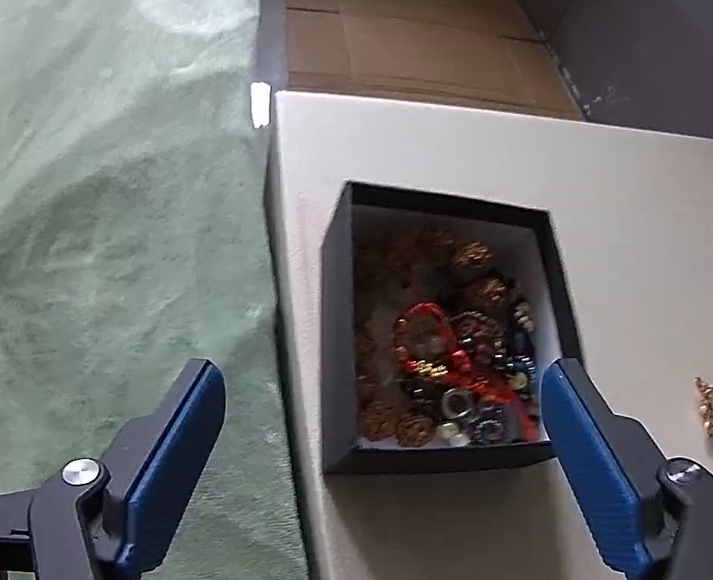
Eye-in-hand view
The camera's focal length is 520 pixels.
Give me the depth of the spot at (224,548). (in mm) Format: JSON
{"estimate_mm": 195}
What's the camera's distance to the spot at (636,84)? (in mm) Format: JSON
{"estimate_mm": 922}
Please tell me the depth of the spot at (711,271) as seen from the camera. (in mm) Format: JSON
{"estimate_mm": 335}
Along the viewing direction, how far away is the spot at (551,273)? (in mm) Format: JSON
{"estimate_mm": 233}
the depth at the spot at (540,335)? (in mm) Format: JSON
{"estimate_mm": 235}
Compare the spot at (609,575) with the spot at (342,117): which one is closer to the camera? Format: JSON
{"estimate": "spot at (609,575)"}
